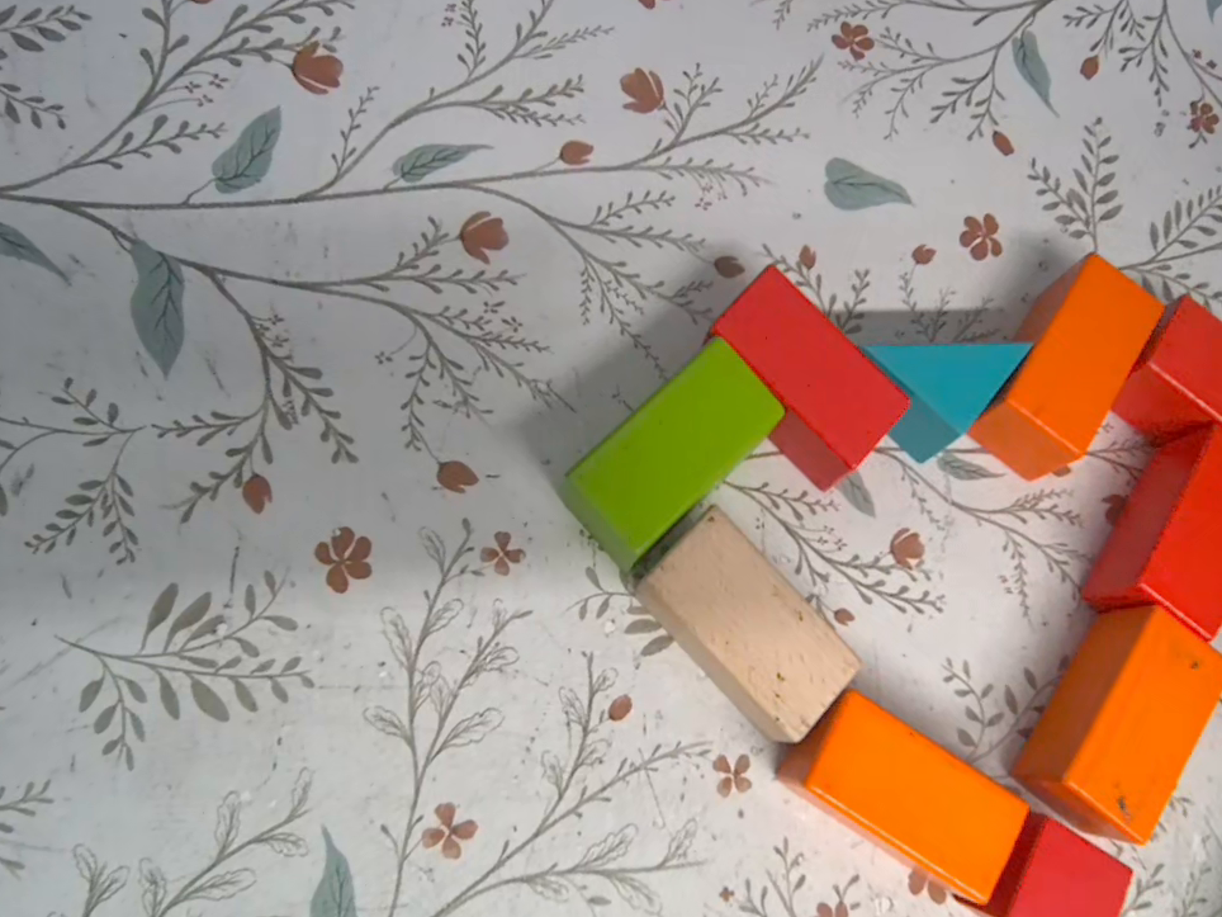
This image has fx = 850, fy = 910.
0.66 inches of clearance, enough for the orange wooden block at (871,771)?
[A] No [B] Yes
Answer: A
